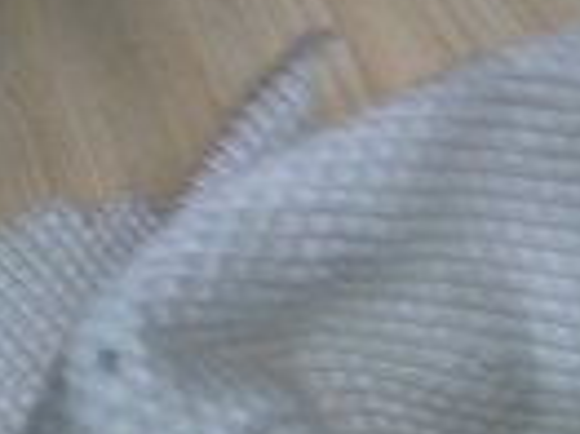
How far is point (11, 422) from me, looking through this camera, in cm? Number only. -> 14.1
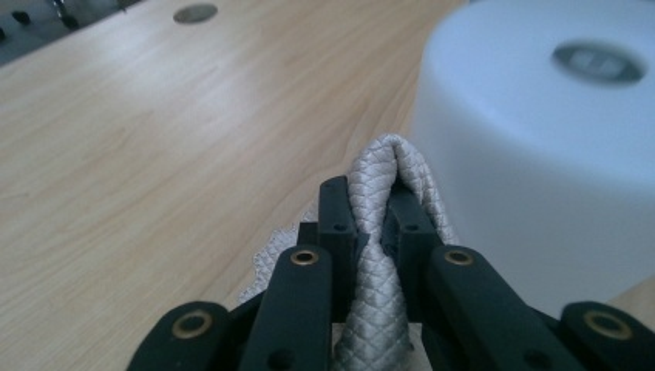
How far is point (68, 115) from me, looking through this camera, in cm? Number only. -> 26.9
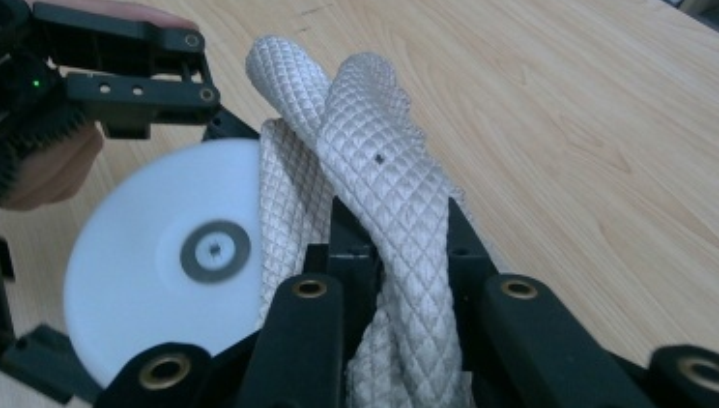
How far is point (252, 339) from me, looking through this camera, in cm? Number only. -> 7.2
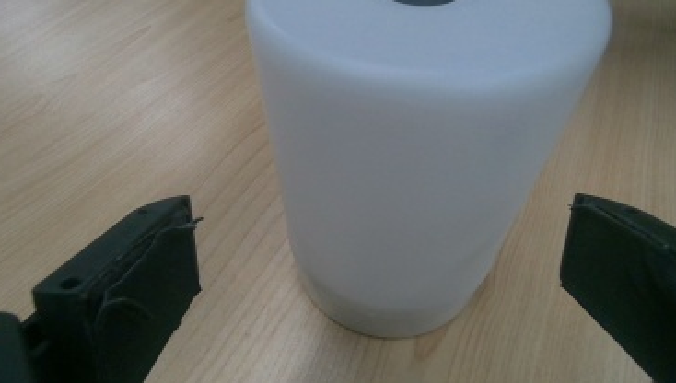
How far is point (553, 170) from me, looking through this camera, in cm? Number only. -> 21.4
